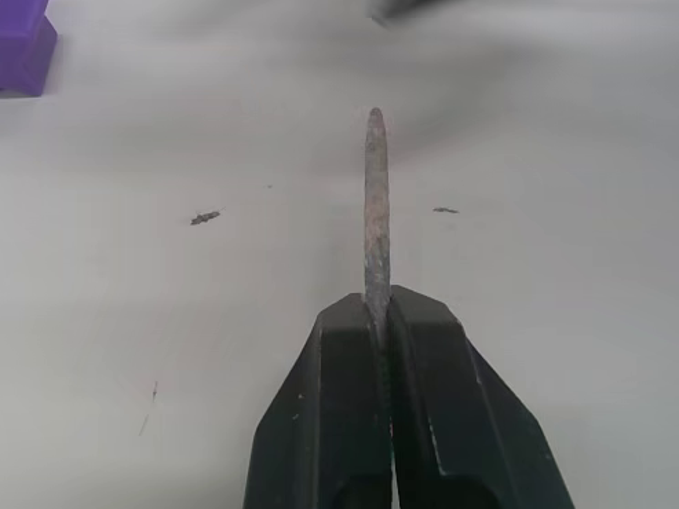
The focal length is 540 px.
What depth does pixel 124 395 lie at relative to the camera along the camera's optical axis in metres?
0.110

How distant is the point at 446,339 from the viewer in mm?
73

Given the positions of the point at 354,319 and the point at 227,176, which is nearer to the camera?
the point at 354,319

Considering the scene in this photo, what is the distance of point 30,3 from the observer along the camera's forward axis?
152mm

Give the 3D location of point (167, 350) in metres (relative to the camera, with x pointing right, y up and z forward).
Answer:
(-0.037, -0.021, 0.115)

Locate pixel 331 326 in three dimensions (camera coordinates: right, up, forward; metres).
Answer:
(-0.001, -0.010, 0.077)

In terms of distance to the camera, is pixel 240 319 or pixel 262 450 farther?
pixel 240 319

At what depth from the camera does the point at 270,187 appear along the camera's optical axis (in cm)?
14.0

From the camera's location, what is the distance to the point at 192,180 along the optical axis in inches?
5.56

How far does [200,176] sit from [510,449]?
10.7 cm

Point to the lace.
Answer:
(371,205)

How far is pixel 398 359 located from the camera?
0.244 feet

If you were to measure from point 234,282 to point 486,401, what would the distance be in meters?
0.073

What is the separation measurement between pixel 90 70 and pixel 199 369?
10.9cm

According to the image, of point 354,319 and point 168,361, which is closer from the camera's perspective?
point 354,319

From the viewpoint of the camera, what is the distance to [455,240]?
0.436ft

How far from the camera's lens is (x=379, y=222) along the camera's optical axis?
10.8 cm
